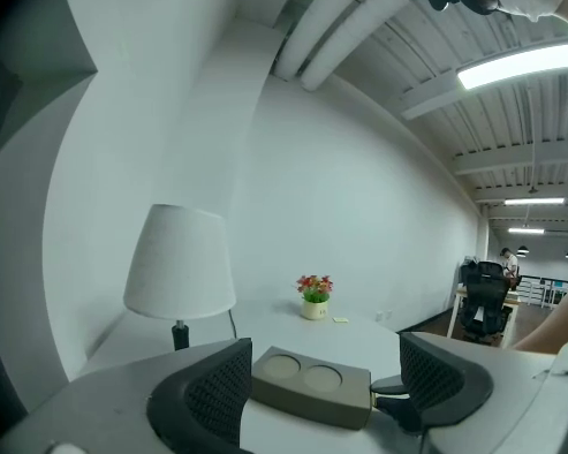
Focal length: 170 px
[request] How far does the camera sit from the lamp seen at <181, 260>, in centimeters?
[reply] Approximately 25.4 cm
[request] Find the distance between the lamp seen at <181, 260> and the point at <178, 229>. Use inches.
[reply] Approximately 1.9 in
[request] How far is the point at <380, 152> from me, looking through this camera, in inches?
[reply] Approximately 60.5 in
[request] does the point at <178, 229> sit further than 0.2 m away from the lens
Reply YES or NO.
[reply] YES
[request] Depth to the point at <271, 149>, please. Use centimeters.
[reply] Approximately 120.2 cm
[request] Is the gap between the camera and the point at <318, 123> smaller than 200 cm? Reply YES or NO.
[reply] YES
